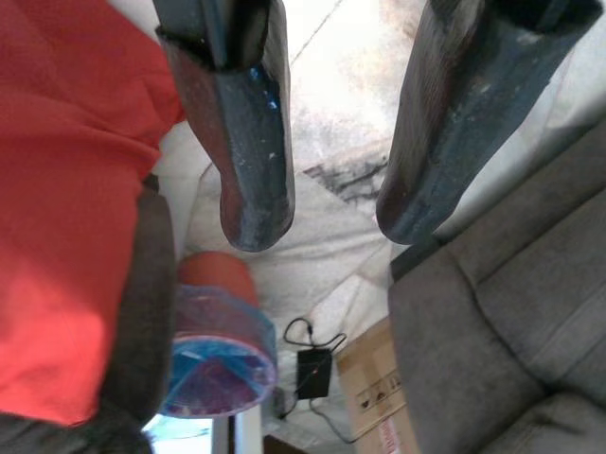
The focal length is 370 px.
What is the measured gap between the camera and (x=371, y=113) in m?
0.678

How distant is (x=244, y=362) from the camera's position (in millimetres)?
739

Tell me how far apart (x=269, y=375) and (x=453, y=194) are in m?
0.695

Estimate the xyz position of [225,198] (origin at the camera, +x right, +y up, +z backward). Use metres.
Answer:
(-0.017, 0.007, -0.079)

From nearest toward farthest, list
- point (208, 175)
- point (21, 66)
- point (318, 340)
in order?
point (21, 66)
point (208, 175)
point (318, 340)

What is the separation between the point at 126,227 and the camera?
1.093 feet

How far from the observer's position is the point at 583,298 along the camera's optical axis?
1.672 ft

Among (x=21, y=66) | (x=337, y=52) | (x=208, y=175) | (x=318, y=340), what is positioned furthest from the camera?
(x=318, y=340)

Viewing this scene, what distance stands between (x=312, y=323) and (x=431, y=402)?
0.434 m

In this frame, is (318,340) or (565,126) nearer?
(565,126)

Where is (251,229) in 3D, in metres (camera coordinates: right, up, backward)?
(-0.013, 0.000, -0.086)

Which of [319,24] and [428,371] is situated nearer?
[319,24]

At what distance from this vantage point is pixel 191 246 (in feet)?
2.710

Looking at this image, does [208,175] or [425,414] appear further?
[208,175]

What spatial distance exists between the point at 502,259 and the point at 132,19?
28.36 inches

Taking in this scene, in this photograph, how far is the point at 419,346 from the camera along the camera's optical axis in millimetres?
706

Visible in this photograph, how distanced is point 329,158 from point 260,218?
664 millimetres

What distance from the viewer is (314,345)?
1081 millimetres

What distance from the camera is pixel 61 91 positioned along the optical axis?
14.26 inches

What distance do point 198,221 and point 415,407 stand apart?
55.2 centimetres

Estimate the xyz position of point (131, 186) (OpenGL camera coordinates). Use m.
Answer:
(-0.183, 0.047, -0.389)

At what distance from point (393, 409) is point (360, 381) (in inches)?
5.05

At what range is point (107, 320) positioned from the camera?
10.29 inches
